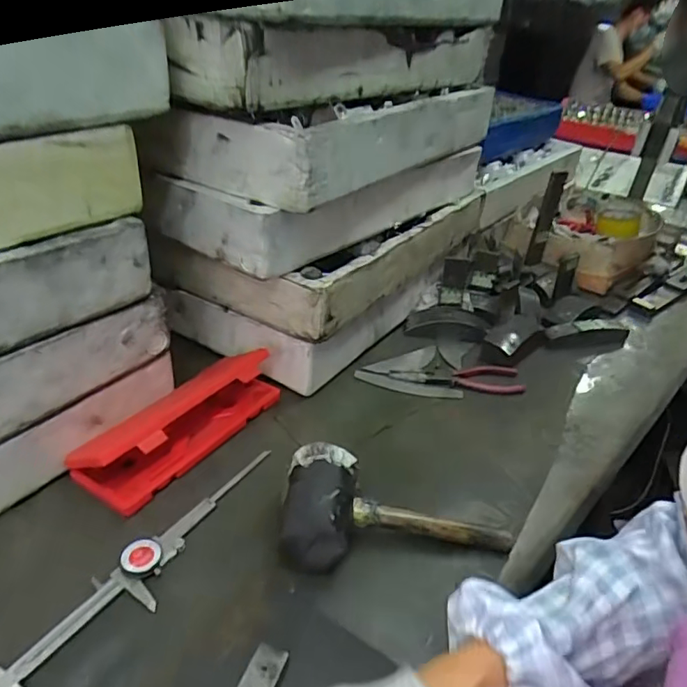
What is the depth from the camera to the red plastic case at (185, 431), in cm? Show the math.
Edges: (71, 477), (268, 355)
True span across the line of sight ≈ 27.4 cm
Span in pixels = √((268 − 71)² + (477 − 355)²) = 232 px
Focal length ≈ 550 px
Distance = focal length × true span ÷ span in pixels = 550 × 27.4 ÷ 232 = 65.0 cm
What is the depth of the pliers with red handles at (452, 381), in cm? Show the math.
Edges: (389, 374), (525, 385)
True span across the line of sight ≈ 20.1 cm
Span in pixels = √((525 − 389)² + (385 − 374)²) = 136 px
Distance = focal length × true span ÷ span in pixels = 550 × 20.1 ÷ 136 = 81.3 cm
